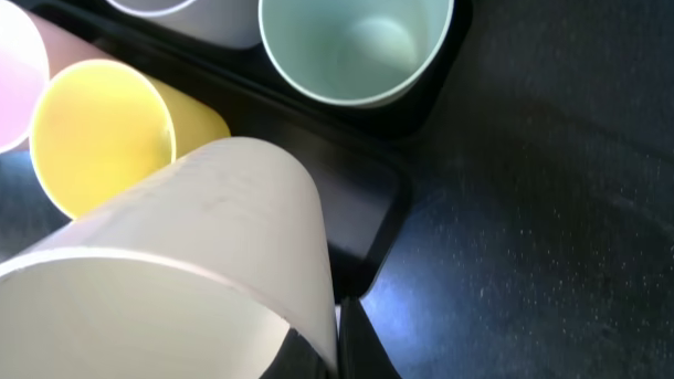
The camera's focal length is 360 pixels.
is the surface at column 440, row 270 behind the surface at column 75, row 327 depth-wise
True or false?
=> true
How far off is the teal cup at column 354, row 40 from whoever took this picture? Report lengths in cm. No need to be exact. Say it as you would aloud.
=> twenty-two centimetres
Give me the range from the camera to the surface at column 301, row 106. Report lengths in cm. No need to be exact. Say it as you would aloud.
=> twenty-three centimetres
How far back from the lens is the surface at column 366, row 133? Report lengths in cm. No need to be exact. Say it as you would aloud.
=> twenty-three centimetres
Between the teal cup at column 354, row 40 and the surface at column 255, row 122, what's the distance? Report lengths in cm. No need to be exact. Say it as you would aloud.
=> eight centimetres
